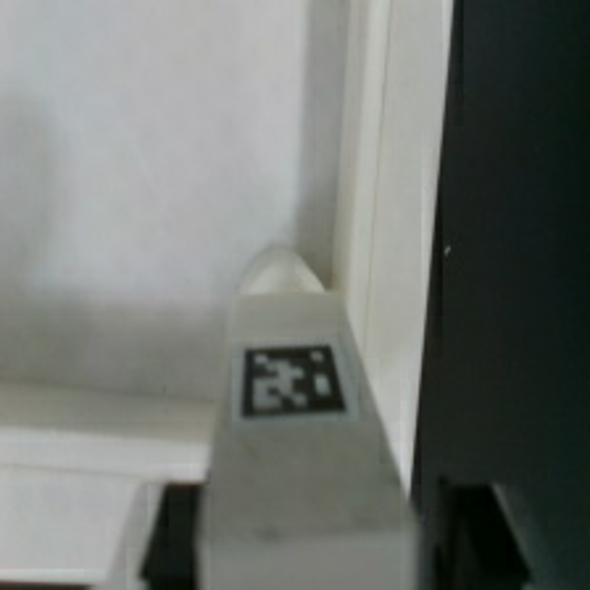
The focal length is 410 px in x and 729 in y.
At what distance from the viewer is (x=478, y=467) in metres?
0.183

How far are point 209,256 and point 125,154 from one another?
3.5 centimetres

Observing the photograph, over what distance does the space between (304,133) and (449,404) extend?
9.0cm

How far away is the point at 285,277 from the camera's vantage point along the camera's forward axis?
133 millimetres

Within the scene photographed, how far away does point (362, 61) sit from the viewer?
0.135m

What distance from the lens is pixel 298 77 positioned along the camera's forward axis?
154 mm

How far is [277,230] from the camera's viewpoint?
15.8 centimetres

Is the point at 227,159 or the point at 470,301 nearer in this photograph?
the point at 227,159

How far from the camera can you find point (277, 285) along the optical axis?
131 millimetres

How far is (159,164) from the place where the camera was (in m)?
0.148

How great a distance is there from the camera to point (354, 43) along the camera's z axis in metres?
0.146

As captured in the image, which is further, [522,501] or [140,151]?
[522,501]

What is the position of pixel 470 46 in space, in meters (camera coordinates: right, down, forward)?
(0.068, -0.055, 0.166)

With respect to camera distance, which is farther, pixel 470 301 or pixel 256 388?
pixel 470 301

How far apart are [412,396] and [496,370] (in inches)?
2.31

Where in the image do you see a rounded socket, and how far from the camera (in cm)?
(285, 272), 13.4 cm

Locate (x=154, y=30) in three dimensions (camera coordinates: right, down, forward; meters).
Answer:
(-0.050, -0.051, 0.145)

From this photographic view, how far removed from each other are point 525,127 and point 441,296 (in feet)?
0.172

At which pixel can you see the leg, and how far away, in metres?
[296,449], 0.077 metres
